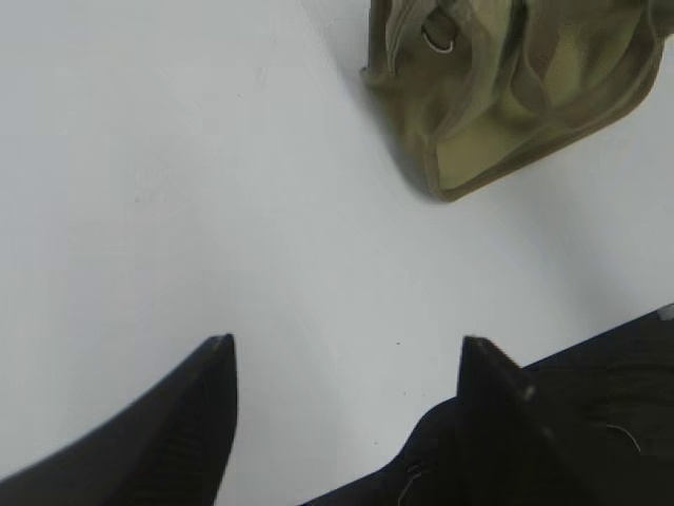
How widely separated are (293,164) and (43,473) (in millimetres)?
400

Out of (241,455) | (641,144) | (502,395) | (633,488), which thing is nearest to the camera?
(633,488)

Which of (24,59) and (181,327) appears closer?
(181,327)

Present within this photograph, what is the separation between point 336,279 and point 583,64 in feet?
0.825

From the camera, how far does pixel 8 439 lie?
38.5 centimetres

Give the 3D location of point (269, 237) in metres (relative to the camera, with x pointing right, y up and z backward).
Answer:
(-0.057, -0.002, -0.435)

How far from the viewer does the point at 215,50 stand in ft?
1.636

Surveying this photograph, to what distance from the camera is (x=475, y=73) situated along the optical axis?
1.031 feet

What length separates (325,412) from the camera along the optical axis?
1.272ft

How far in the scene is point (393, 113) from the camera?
447mm

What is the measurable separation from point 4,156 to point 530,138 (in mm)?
455

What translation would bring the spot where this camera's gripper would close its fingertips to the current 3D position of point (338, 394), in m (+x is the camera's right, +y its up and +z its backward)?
(-0.001, -0.088, -0.271)

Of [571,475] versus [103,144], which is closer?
[571,475]

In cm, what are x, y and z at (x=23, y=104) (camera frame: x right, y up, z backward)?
(-28.9, 12.1, -48.2)

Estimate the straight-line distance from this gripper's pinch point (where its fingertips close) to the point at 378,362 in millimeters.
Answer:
288

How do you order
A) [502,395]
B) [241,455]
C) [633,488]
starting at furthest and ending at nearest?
[241,455], [502,395], [633,488]

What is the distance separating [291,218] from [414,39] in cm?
17.6

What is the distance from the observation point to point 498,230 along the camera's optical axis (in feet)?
1.420

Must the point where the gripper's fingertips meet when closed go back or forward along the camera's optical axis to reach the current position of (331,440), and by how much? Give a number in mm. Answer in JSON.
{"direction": "forward", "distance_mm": 261}

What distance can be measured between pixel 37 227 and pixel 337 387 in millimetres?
285

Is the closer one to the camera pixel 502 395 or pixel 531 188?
pixel 502 395

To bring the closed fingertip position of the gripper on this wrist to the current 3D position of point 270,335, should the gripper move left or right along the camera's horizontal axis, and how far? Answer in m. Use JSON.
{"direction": "left", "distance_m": 0.055}

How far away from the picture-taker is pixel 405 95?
0.423m

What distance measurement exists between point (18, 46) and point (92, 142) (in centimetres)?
13.7

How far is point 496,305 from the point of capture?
1.353 ft

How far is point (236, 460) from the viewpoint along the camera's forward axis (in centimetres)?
37.8

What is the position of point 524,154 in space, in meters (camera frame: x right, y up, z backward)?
(0.162, 0.070, -0.448)
